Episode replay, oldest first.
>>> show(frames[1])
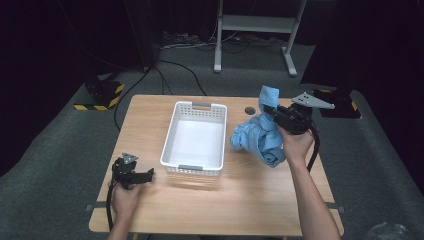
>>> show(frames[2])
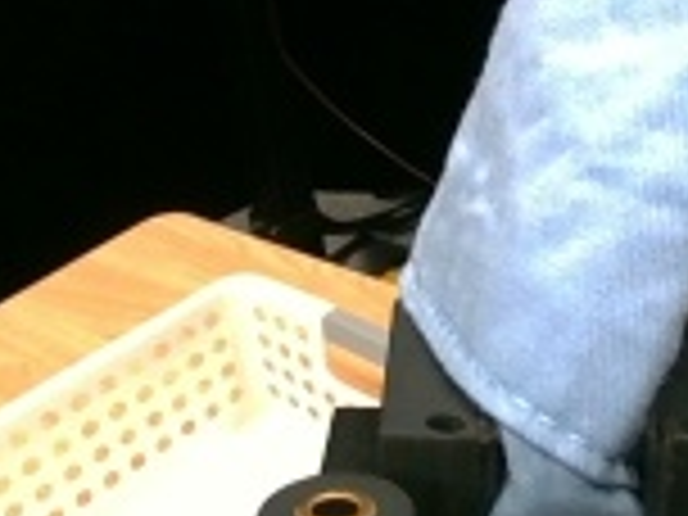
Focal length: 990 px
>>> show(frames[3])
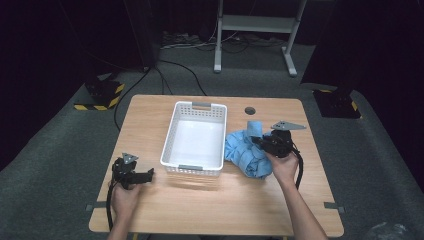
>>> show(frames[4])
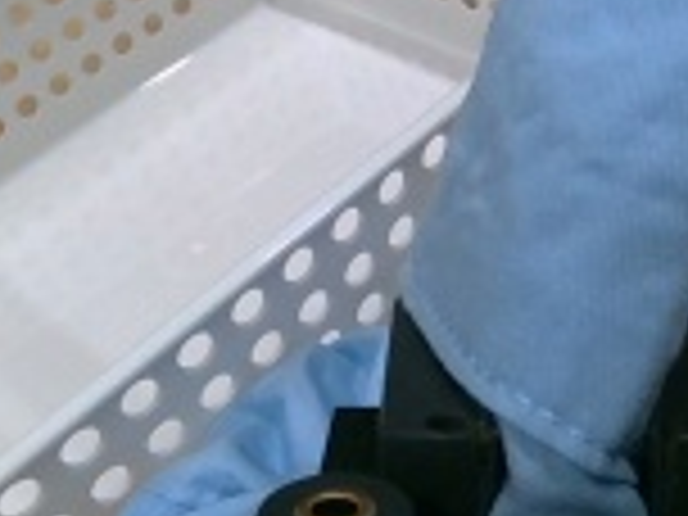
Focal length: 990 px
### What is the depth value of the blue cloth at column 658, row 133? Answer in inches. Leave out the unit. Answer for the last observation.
2.9

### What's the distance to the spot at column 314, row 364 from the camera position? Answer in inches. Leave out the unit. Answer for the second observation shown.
18.4

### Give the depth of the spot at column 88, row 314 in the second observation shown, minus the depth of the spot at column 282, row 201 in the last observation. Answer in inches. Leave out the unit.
11.5

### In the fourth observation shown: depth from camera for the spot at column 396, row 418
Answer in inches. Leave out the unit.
3.1

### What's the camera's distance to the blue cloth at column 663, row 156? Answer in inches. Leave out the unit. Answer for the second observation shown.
2.9

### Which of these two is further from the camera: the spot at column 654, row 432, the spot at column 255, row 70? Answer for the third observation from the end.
spot at column 255, row 70

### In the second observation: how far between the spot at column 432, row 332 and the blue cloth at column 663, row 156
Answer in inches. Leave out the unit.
1.1

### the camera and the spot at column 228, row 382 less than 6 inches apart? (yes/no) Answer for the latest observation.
No.

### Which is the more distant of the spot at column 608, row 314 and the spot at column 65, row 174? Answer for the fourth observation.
spot at column 65, row 174

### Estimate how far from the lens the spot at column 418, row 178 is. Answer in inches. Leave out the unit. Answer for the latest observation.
9.2

